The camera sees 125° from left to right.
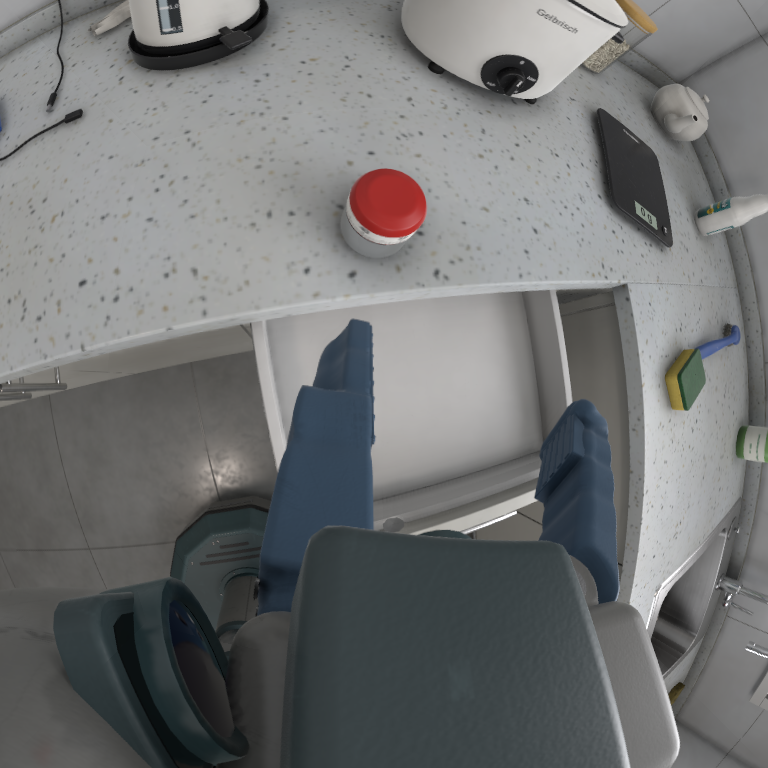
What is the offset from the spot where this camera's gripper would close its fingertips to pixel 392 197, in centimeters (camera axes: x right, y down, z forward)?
(1.5, -12.7, 8.6)

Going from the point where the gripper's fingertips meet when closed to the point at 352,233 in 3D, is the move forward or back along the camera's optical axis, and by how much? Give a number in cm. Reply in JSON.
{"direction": "forward", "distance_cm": 11.4}

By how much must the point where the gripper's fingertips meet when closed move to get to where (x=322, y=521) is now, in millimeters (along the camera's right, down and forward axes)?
(-3, 37, -90)

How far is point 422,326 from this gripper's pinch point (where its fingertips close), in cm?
31.1

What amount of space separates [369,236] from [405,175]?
5.9 centimetres

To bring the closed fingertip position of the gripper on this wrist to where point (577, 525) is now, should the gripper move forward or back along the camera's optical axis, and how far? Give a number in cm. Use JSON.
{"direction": "back", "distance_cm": 6.6}

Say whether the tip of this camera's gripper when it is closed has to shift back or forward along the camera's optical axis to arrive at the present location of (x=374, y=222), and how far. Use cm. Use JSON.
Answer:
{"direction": "forward", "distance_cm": 8.7}

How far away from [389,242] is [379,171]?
58 mm

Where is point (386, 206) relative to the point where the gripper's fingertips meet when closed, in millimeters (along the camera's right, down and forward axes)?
(10, -118, 85)

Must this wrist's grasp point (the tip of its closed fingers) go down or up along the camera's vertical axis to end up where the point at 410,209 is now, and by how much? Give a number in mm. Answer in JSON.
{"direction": "up", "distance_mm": 118}

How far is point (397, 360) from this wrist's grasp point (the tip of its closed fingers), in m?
0.293

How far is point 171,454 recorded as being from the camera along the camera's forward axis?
96.8cm

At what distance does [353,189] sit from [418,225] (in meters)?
0.057

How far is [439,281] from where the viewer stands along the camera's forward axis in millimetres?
313

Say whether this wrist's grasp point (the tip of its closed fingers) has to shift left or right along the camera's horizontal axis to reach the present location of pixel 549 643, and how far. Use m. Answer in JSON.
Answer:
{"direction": "right", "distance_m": 0.024}

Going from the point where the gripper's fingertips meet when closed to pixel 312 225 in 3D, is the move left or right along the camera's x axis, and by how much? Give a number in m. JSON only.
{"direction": "left", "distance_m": 0.054}

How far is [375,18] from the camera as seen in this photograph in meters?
0.293

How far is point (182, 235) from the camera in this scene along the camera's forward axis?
25.2 cm

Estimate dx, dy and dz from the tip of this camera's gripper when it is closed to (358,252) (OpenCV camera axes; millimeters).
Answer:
(-14, -102, 139)

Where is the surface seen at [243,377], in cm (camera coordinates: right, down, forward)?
(-43.6, -2.0, 103.2)
